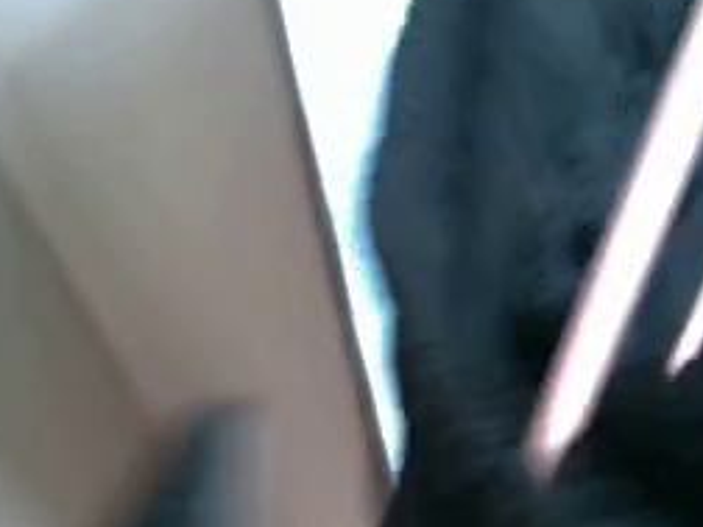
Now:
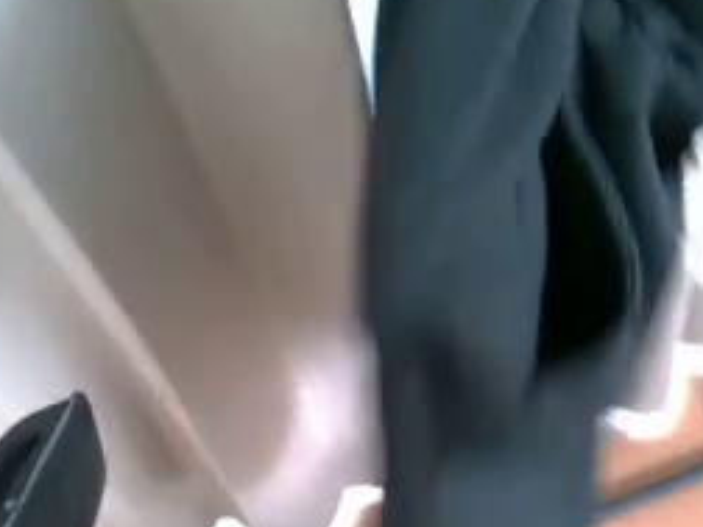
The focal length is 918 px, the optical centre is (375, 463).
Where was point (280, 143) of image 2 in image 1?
[258, 411]
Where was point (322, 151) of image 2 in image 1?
[308, 420]
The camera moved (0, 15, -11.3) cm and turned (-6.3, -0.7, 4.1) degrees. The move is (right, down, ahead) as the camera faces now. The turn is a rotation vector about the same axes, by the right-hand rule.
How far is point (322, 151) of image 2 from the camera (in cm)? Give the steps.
Match in image 1: (308, 420)
Lens distortion: small
Without the rotation = (308, 420) rotated by (6.3, 0.7, -4.1) degrees = (312, 323)
Shift in y = 323 - 151 = 172 px
Pixels from centre = 323 - 463 = -140 px
Depth = (focal length * move down - pixels from centre * move ahead) / shift = (918 * 15 - (-140) * (-11.3)) / 172 = (13770 - 1582) / 172 = 12188 / 172 = 70.9 cm
